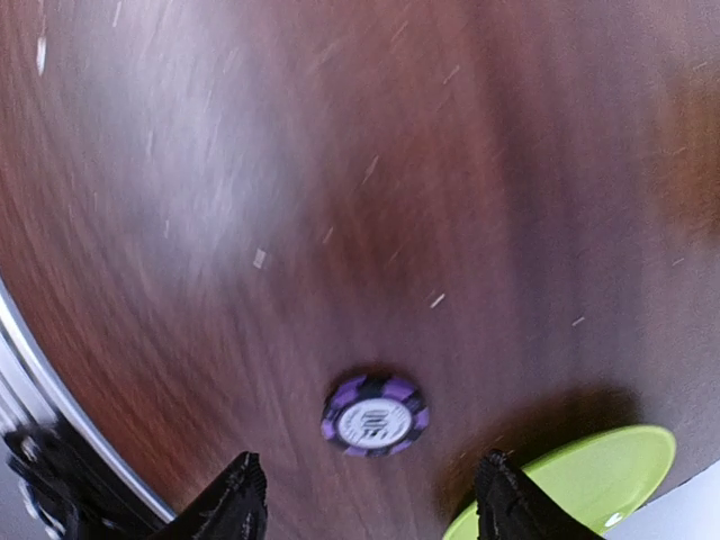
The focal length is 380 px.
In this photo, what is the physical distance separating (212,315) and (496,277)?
0.312ft

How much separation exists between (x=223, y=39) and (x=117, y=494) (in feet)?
0.739

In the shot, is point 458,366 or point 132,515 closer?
point 458,366

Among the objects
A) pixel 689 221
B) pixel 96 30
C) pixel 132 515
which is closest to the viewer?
pixel 96 30

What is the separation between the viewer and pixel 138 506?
0.167 meters

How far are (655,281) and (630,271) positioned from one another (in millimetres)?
18

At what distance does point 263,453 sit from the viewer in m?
0.150

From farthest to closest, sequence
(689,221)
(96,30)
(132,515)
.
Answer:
(132,515), (689,221), (96,30)

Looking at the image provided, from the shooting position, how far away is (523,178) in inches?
4.21

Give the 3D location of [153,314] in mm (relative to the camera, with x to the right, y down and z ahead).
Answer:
(-74, 17, 119)

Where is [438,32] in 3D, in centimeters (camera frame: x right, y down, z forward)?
(2.0, -6.4, 8.9)

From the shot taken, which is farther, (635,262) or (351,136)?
(635,262)

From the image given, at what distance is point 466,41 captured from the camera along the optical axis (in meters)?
0.090

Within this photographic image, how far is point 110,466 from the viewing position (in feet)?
0.509

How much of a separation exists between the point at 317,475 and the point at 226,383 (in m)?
0.065

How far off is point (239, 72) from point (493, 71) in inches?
2.78

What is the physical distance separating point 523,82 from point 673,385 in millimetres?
178

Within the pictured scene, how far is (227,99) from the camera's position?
94 mm

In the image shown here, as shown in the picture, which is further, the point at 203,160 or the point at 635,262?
the point at 635,262

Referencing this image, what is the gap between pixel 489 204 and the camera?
0.110 metres

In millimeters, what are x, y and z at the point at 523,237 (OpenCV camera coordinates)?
(50, -9, 115)

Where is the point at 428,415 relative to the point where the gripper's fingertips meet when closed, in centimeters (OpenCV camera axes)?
(2.3, 0.4, 5.1)

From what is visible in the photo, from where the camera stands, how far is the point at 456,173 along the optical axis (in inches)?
4.17

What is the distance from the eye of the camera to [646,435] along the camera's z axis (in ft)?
0.495

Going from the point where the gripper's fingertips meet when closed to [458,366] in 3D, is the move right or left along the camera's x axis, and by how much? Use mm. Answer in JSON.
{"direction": "right", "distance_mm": 32}

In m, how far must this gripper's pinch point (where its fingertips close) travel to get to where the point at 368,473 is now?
0.076

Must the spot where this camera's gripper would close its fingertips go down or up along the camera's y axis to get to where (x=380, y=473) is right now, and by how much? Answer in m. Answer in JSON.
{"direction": "down", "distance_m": 0.040}
